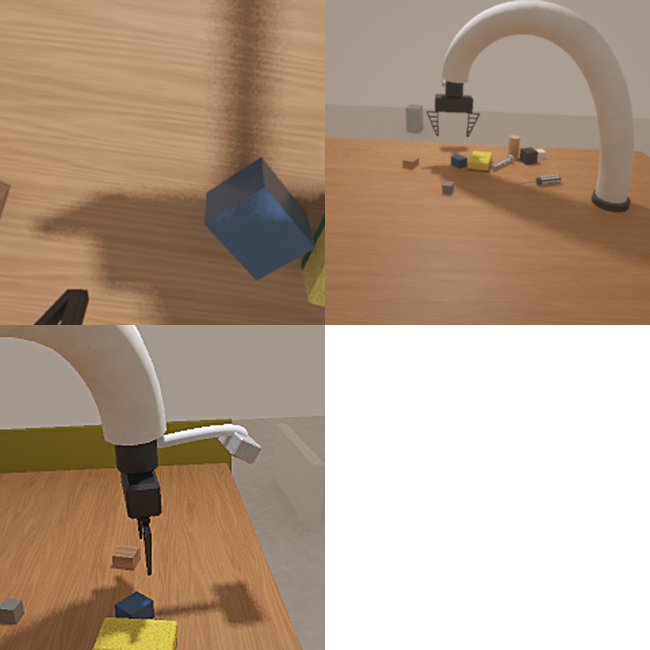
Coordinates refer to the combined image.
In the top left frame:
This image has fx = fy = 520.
the block @ column 258, row 220 left/right of gripper: right
depth at the block @ column 258, row 220: 22.7 cm
